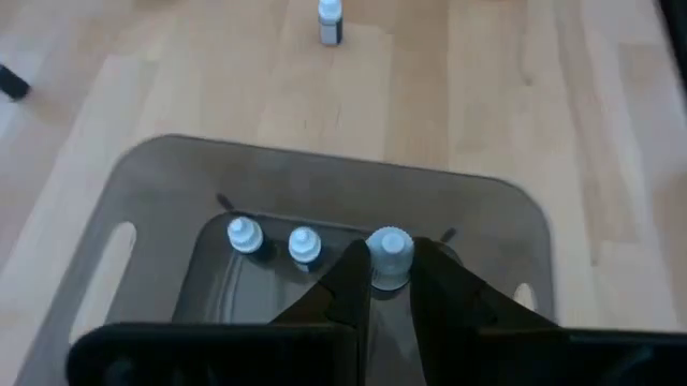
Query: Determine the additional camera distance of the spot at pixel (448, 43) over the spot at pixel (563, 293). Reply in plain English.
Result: 7.5 centimeters farther.
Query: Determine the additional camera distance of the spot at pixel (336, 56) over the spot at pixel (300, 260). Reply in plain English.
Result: 9.3 centimeters farther.
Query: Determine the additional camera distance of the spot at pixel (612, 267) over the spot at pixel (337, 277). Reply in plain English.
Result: 15.3 centimeters farther.
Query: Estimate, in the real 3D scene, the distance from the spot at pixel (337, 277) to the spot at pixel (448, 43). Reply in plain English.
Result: Around 28.1 centimeters.
